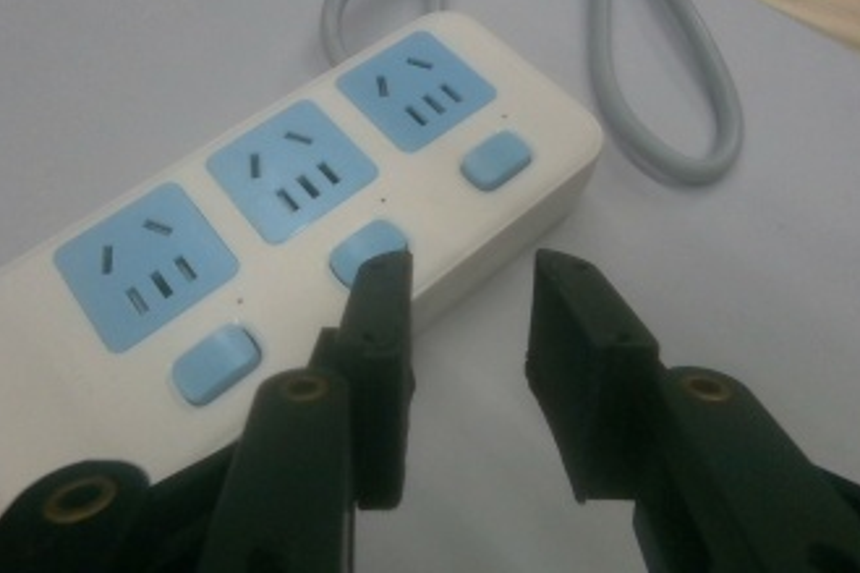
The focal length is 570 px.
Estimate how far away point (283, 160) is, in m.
0.15
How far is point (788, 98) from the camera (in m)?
0.20
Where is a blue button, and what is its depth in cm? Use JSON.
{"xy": [220, 359], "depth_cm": 12.4}
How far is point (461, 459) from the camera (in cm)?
14.5
